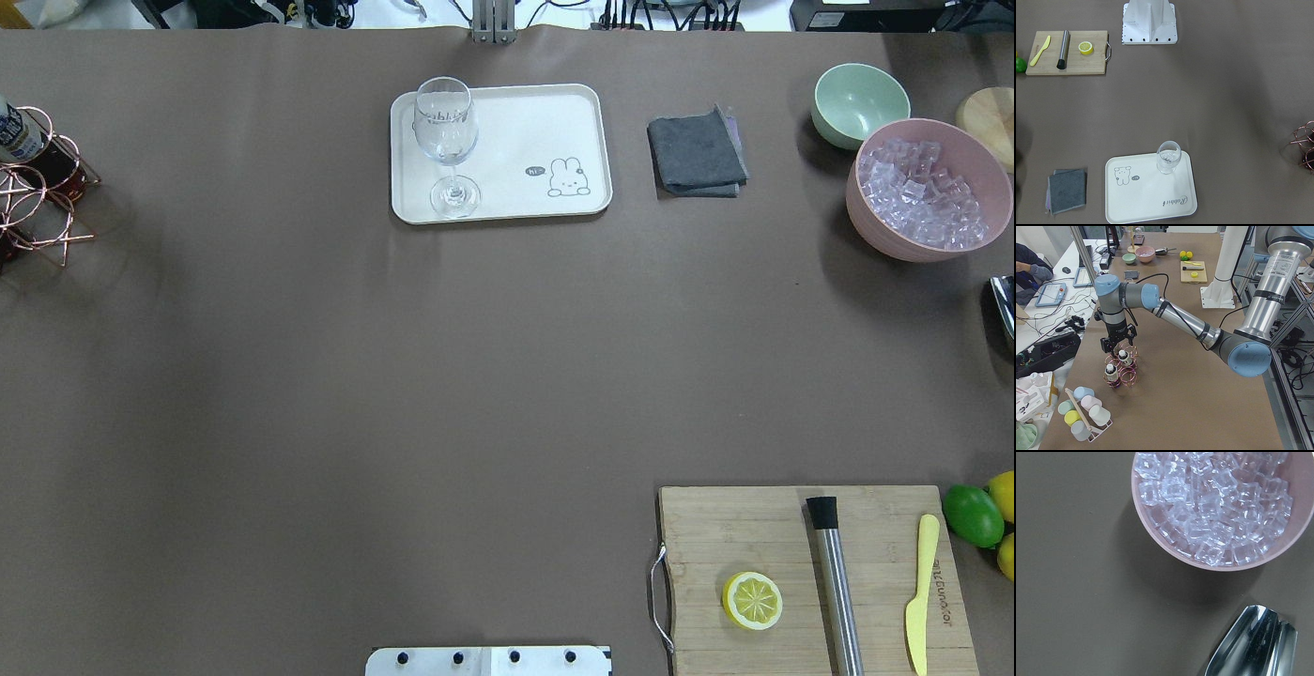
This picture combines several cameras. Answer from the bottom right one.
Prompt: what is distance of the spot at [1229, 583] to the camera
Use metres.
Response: about 0.398 m

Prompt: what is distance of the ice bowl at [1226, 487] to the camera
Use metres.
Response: about 0.364 m

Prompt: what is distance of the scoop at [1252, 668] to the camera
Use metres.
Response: about 0.354 m

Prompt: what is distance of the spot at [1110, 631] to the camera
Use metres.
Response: about 0.406 m

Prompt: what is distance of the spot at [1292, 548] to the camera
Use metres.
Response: about 0.395 m

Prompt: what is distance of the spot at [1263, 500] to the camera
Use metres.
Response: about 0.365 m

